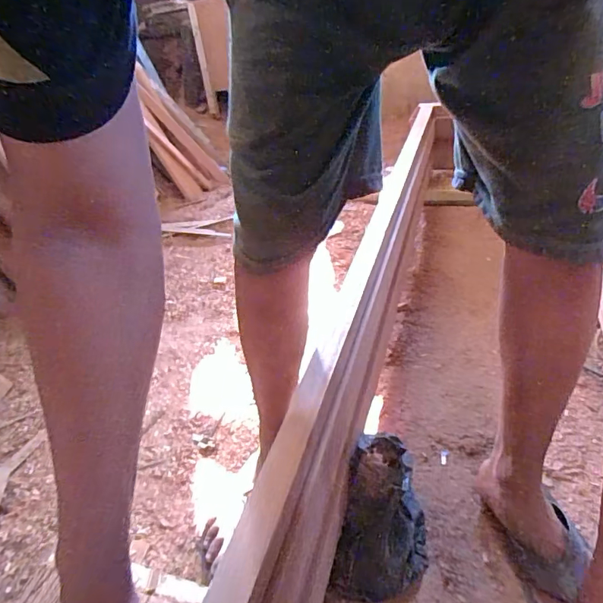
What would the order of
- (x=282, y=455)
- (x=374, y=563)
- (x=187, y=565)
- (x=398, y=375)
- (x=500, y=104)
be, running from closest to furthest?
(x=500, y=104) < (x=282, y=455) < (x=374, y=563) < (x=187, y=565) < (x=398, y=375)

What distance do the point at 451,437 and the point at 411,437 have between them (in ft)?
0.221

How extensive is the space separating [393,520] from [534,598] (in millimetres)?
189

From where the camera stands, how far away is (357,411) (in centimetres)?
71.3

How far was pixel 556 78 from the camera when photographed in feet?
1.363

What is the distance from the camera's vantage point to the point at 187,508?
797 mm

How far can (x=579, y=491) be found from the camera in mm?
720

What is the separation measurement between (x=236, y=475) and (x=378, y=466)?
264 mm

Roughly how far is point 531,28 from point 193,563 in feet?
2.567

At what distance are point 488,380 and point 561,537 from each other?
372 mm

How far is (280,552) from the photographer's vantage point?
449mm

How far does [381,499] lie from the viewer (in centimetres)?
66.8

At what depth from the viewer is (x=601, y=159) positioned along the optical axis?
40.4cm

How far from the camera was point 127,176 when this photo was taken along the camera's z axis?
0.904ft

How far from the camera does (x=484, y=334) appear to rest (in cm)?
106.4

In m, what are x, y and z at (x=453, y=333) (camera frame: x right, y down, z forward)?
(0.345, 0.071, 1.087)

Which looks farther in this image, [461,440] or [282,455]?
[461,440]

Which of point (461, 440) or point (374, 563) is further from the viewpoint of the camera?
point (461, 440)

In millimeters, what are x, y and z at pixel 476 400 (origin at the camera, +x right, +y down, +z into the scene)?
(331, 187, 904)

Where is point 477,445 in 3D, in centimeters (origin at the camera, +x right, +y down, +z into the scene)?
(29.8, 24.3, 81.2)

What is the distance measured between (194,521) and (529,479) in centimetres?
50.5

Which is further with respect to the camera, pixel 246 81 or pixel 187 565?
pixel 187 565

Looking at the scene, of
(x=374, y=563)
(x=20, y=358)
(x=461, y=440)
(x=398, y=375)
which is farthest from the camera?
(x=20, y=358)
